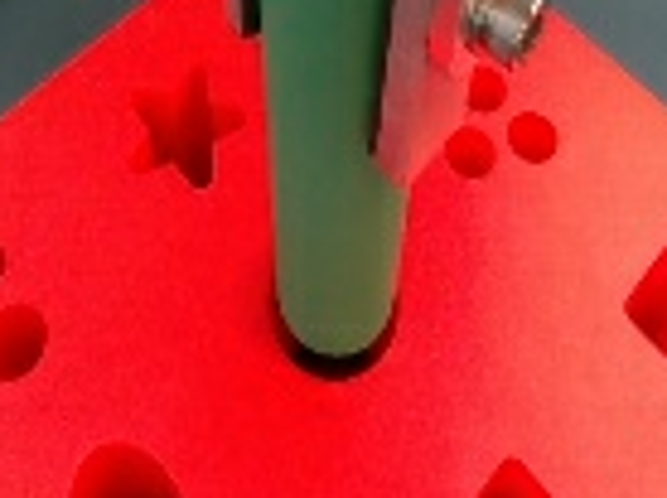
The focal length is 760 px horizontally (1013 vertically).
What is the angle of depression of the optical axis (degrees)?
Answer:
58°
